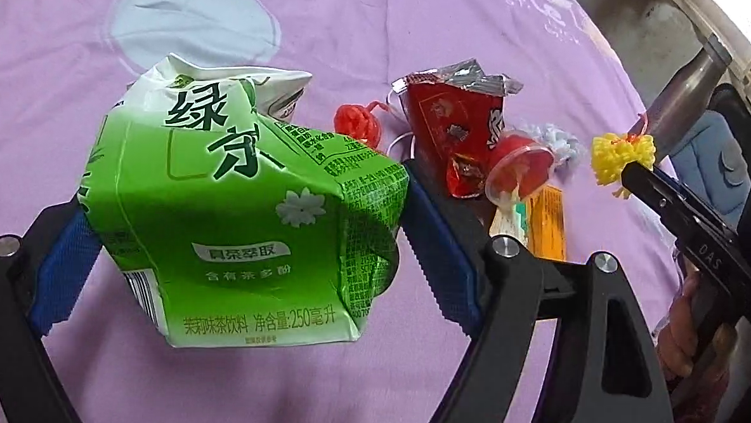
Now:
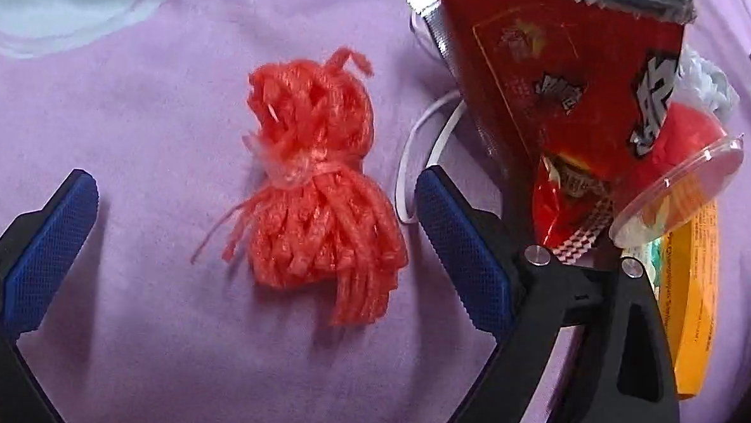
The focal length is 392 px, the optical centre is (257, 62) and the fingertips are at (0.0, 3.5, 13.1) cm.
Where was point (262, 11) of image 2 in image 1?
[312, 86]
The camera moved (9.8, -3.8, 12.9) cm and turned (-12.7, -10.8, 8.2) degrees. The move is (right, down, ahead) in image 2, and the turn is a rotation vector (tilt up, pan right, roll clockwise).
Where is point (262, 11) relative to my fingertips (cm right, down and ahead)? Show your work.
Match in image 1: (312, 86)
Lens distortion: small
With the camera's turn undone = (312, 86) rotated by (12.7, 10.8, -8.2) degrees = (388, -17)
Shift in x = 388 - 262 = 126 px
Pixels from centre = 388 - 257 = 131 px
Depth = (focal length * move right - pixels from centre * move ahead) / shift = (392 * 9.8 - 131 * 12.9) / 126 = (3841.6 - 1689.9) / 126 = 2151.7 / 126 = 17.1 cm
Right of the camera = (x - centre x) * depth / focal length = (262 - 257) * 17.1 / 392 = 0.2 cm
Down from the camera = (y - centre y) * depth / focal length = (11 - 62) * 17.1 / 392 = -2.2 cm
Offset = (right, down, depth) - fingertips = (0.2, -2.2, 17.1) - (0.0, 3.5, 13.1) = (0.2, -5.7, 4.0) cm
Between the fingers? no
